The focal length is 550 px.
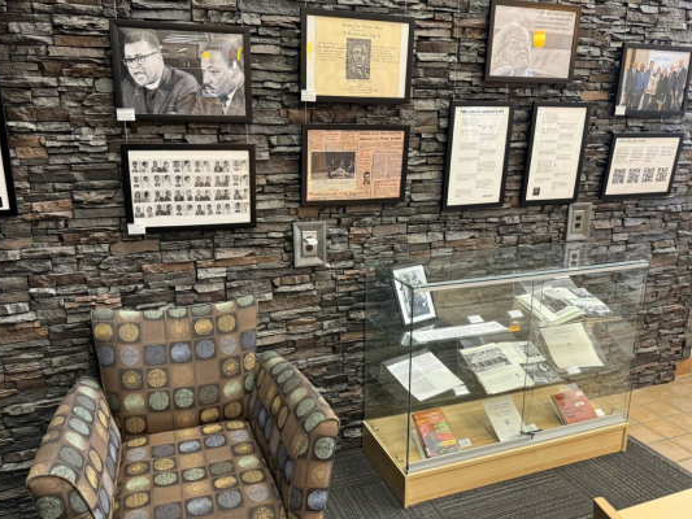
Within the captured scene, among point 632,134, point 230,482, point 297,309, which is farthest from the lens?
point 632,134

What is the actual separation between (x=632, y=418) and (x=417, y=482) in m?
1.47

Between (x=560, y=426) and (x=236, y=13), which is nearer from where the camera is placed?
(x=236, y=13)

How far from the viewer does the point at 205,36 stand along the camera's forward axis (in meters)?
2.01

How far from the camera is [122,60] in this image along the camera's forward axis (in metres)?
1.92

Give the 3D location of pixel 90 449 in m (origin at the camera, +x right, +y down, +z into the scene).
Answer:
(-0.72, 0.54, 1.53)

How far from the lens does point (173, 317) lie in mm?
2031

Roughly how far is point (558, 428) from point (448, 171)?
49.3 inches

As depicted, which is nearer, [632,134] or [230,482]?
[230,482]

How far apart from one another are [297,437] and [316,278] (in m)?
0.92

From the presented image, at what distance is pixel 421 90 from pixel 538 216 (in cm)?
93

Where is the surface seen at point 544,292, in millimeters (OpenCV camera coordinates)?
(829, 138, 2303)

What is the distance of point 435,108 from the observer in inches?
96.4

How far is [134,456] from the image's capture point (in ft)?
6.03

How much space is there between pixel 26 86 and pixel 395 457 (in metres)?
1.98

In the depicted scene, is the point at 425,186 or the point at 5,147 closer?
the point at 5,147

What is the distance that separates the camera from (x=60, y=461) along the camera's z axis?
1367mm

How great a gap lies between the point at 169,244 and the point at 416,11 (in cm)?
141

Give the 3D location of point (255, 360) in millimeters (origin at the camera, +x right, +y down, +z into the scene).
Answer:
(-351, 389, 2104)

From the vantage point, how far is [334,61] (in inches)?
86.6

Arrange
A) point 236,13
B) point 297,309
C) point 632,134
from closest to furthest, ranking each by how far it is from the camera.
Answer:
point 236,13 → point 297,309 → point 632,134

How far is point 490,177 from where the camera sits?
2.62m

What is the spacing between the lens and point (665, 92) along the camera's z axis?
288 cm
